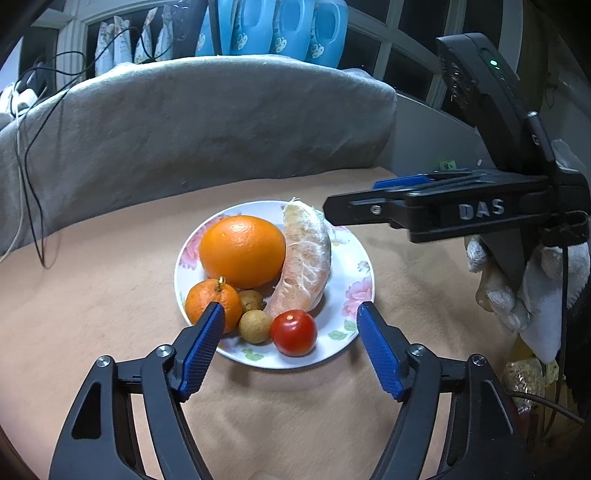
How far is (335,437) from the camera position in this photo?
0.121 metres

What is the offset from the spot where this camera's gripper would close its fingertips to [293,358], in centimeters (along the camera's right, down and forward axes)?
(0.2, 4.4, 1.4)

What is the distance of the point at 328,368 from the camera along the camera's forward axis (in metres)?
0.161

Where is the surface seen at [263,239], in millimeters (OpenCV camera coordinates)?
(-22, -5, 177)

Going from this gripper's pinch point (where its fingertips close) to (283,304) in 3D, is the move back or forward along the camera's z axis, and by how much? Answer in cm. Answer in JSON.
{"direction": "forward", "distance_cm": 3.7}

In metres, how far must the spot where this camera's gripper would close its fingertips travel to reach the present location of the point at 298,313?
0.019

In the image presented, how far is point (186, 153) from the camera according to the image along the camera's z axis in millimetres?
257

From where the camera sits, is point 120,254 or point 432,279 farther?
point 432,279

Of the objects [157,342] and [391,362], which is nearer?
[391,362]

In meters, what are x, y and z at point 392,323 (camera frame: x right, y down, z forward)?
(0.098, 0.076, 0.196)

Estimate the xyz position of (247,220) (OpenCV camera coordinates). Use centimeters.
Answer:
(-3.6, -2.0, 18.4)

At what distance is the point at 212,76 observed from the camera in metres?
0.199

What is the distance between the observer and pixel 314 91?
269 mm

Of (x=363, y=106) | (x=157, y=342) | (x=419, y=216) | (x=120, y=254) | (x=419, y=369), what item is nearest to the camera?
(x=419, y=369)

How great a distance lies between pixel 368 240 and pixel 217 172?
22.8 cm

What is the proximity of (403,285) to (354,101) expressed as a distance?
11.31 inches

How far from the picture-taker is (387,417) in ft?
0.430

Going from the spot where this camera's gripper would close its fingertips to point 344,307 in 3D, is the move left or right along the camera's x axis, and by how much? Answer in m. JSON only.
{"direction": "right", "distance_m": 0.046}

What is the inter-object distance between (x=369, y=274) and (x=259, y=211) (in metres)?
0.135

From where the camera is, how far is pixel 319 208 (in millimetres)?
307

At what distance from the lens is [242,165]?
0.313 metres

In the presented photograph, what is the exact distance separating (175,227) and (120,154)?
0.405ft

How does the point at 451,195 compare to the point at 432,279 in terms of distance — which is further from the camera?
the point at 432,279

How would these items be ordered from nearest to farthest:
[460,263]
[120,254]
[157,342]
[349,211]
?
[349,211]
[157,342]
[120,254]
[460,263]

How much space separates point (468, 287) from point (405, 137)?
0.354 m

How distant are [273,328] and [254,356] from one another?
0.085ft

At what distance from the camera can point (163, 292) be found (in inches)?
7.44
